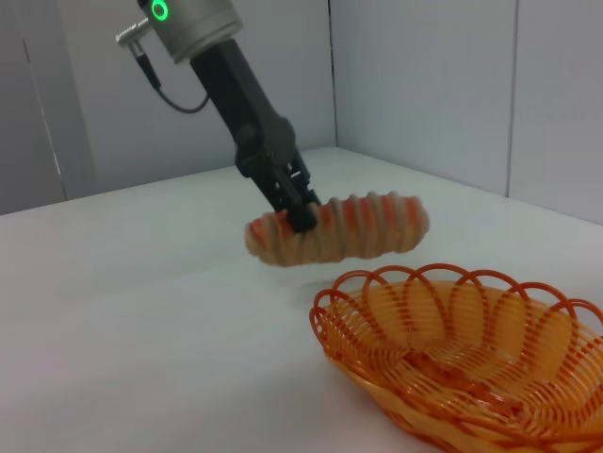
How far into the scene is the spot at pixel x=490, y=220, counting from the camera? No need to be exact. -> 61 cm.
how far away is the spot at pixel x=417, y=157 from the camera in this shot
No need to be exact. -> 82 cm.
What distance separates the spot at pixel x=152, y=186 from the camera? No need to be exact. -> 87 cm.
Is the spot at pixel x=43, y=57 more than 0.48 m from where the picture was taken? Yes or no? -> Yes.
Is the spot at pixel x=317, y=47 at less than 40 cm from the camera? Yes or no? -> No.
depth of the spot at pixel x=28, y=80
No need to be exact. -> 94 cm.
